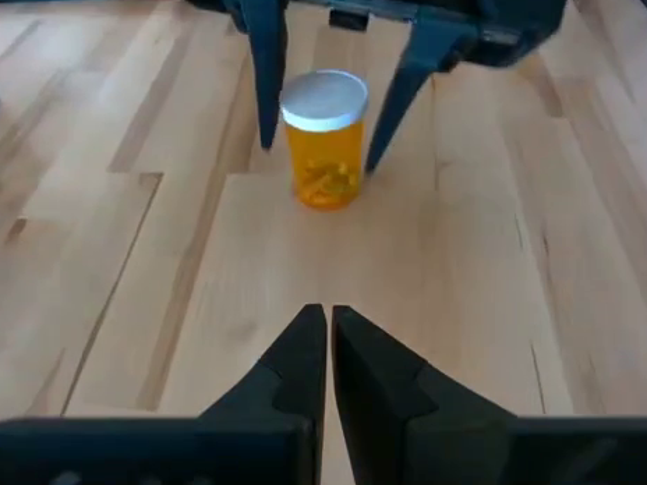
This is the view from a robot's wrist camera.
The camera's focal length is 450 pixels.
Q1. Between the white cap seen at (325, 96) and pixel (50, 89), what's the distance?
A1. 10.9 inches

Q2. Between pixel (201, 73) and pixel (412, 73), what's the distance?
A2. 8.5 inches

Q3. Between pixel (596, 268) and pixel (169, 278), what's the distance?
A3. 8.7 inches

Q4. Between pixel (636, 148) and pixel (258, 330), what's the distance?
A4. 10.1 inches

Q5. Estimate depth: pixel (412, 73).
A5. 8.6 inches

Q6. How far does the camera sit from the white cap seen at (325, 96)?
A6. 8.9 inches

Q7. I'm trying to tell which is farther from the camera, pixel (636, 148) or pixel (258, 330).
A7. Pixel (636, 148)

